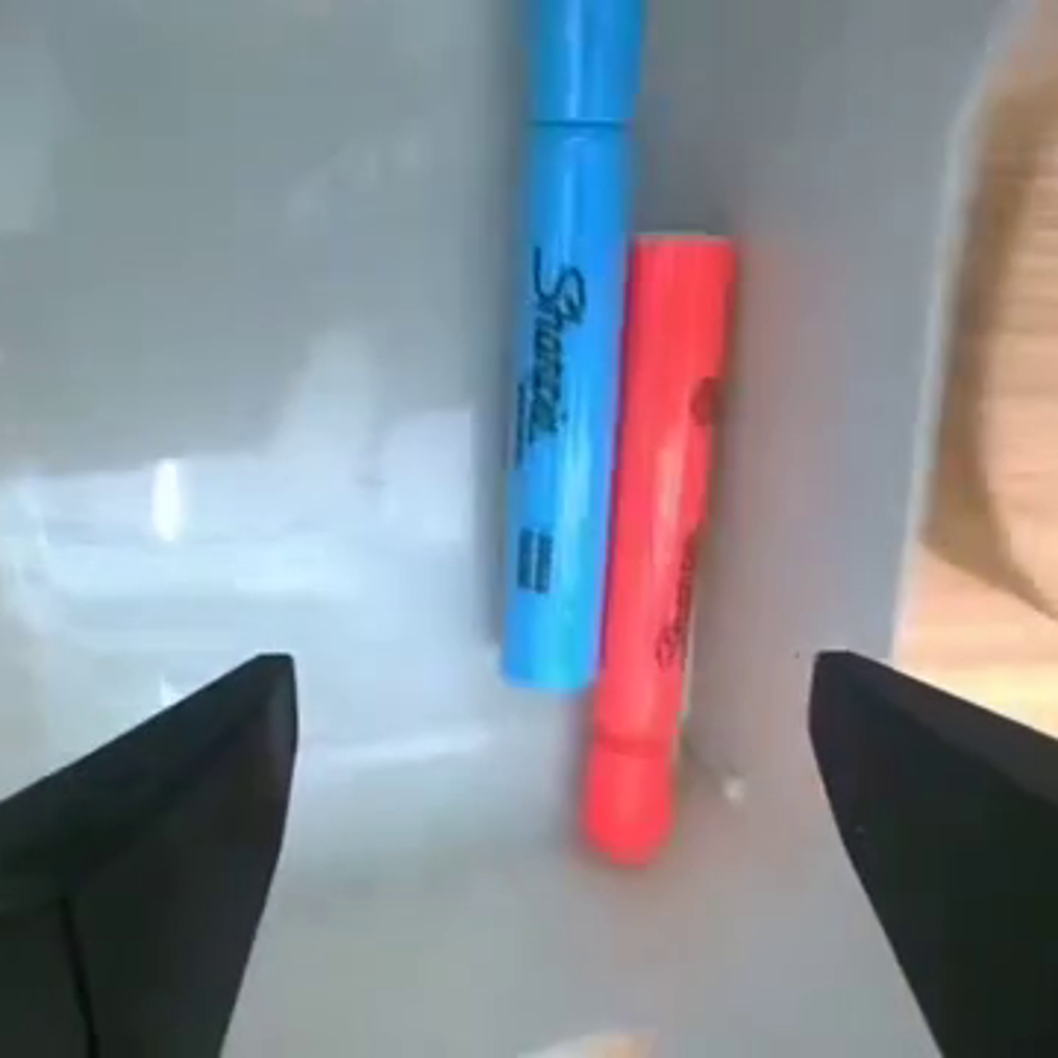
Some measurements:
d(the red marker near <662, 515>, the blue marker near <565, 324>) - 0.04 m
